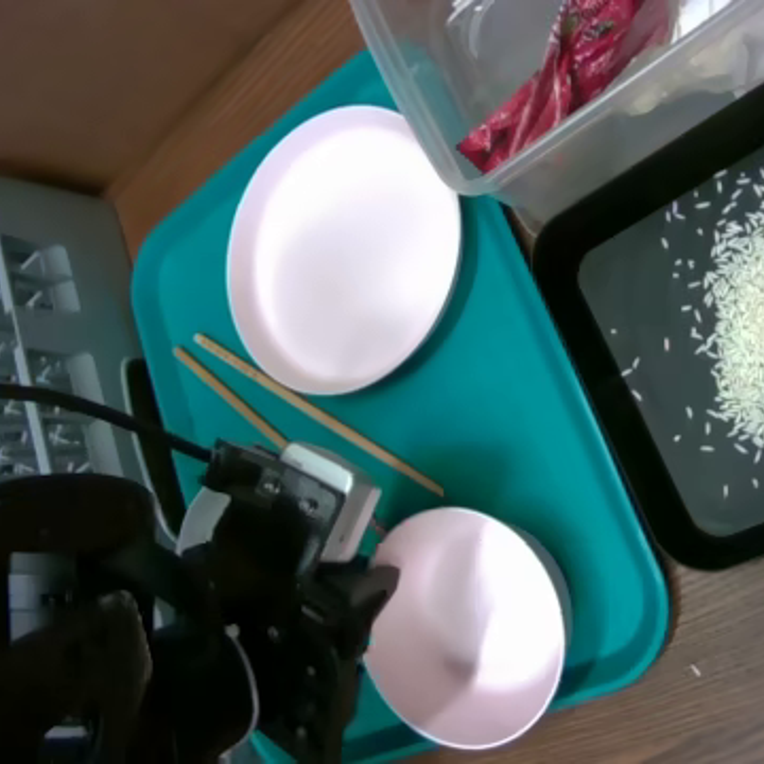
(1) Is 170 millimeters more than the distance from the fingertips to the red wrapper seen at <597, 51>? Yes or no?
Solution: no
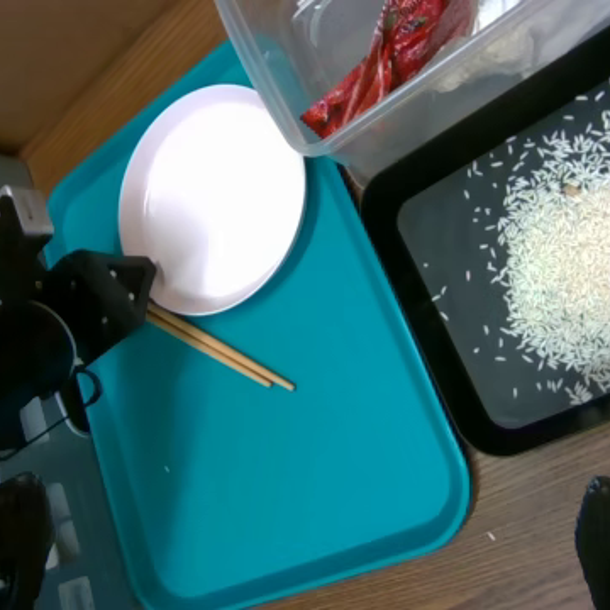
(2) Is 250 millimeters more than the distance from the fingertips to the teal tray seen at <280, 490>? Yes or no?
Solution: no
